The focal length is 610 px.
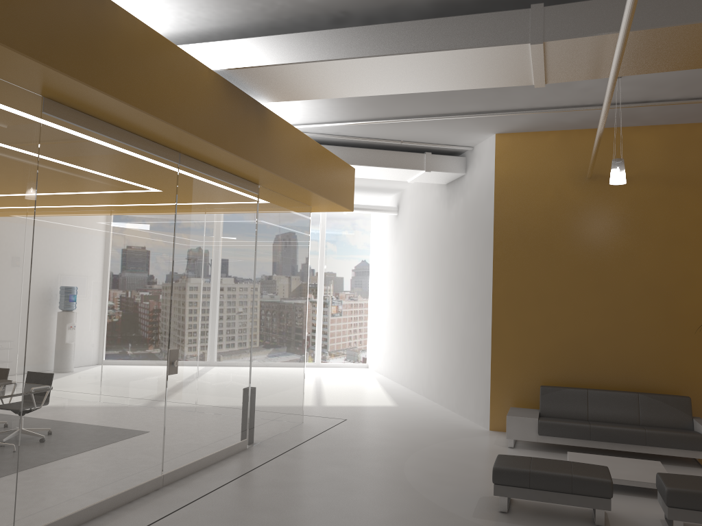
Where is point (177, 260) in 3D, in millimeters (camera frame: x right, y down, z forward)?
(-1732, -24, 6082)

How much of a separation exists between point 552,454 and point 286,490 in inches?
145

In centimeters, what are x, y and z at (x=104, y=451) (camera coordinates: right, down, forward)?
(-208, 159, 513)

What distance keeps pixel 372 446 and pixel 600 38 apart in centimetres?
537

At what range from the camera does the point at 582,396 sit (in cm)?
833

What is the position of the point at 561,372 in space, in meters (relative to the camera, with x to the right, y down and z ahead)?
(3.04, 1.59, 8.81)

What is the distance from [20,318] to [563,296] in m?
7.11

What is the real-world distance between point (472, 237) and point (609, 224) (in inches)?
84.5

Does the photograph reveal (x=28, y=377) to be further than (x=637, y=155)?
No

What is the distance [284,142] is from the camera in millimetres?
7222

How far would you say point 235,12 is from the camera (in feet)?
18.5

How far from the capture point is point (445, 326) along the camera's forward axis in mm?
11072

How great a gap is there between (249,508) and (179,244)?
260 cm

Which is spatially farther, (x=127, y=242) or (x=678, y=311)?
(x=678, y=311)

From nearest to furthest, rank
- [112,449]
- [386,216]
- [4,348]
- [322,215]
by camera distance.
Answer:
[4,348], [112,449], [386,216], [322,215]

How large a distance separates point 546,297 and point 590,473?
3907 millimetres

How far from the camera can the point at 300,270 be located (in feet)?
29.5

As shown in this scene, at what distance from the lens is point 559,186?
899 centimetres

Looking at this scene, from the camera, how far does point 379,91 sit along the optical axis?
20.6ft

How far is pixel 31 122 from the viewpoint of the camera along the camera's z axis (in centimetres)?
436

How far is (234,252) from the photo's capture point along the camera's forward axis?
7.15m

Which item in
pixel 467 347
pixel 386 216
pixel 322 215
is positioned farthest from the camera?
pixel 322 215

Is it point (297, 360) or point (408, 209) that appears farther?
point (408, 209)
